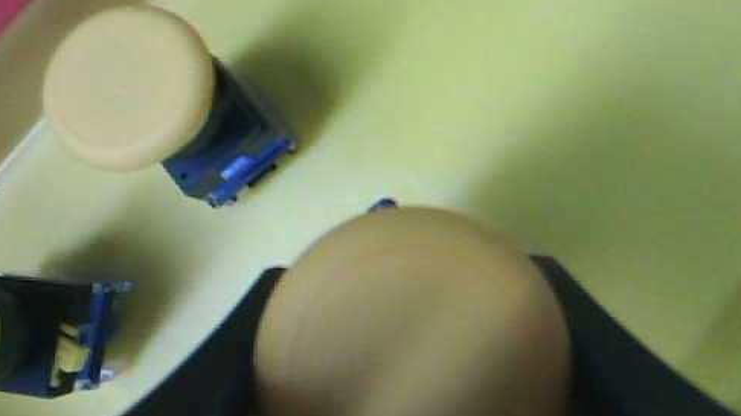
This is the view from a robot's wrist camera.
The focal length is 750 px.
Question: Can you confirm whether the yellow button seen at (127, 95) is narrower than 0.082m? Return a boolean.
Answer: True

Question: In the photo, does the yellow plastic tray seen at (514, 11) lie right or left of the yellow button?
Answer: Right.

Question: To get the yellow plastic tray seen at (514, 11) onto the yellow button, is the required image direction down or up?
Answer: Down.

